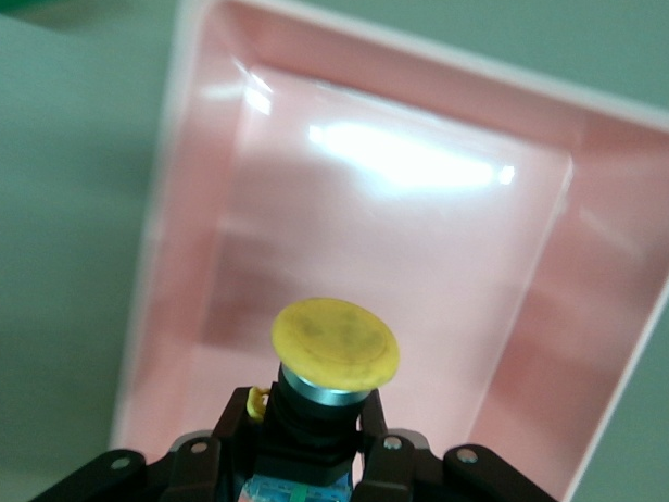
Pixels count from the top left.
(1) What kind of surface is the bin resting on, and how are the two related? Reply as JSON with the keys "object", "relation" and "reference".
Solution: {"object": "pink bin", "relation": "on", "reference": "green surface"}
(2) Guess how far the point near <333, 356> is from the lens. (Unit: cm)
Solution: It's roughly 12.3 centimetres from the lens.
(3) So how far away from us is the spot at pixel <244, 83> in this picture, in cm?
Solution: 26.4 centimetres.
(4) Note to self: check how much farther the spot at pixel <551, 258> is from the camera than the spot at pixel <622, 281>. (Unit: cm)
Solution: That's about 5.2 centimetres.
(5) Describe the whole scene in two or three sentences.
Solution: A robot gripper with a round yellow suction cup and black arms is seen over a pale pink, empty-looking bin. The bin sits at an angle on a dull green surface, and a bright light reflects off its shiny bottom.
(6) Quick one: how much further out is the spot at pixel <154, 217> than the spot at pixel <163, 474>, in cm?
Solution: The spot at pixel <154, 217> is farther by 17.5 centimetres.
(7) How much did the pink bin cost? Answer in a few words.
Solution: Can't tell from the photo.
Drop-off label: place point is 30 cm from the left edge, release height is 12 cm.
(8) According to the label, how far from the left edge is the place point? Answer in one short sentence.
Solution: The place point is 30 cm from the left edge.
